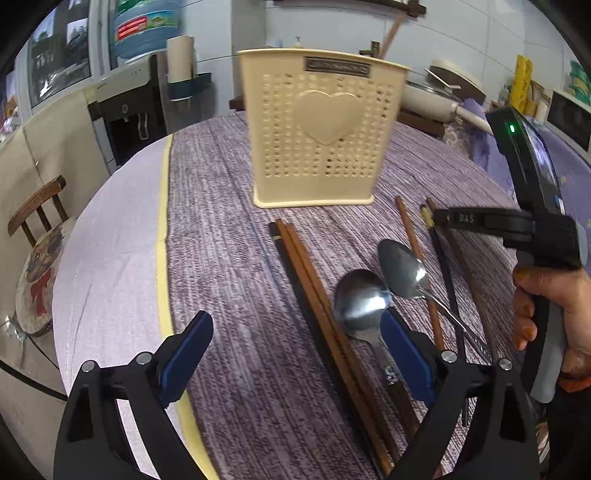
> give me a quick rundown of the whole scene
A round table with a purple-grey streaked covering holds two metal spoons, several chopsticks and a cream basket. Black gripper jaws with blue pads reach in from the bottom, and a person's hand grips another black device on the right. Behind the table are white wall tiles, a water jug, a wooden chair and assorted kitchen items.
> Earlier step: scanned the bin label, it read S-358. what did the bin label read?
S-358
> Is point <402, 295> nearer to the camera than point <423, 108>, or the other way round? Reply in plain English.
Between point <423, 108> and point <402, 295>, the one closer to the camera is point <402, 295>.
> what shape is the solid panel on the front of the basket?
a heart
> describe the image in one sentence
A wrist or gripper camera view of a kitchen table with spoons and chopsticks laid in front of a cream plastic basket, while a hand holds a black handheld gripper device on the right.
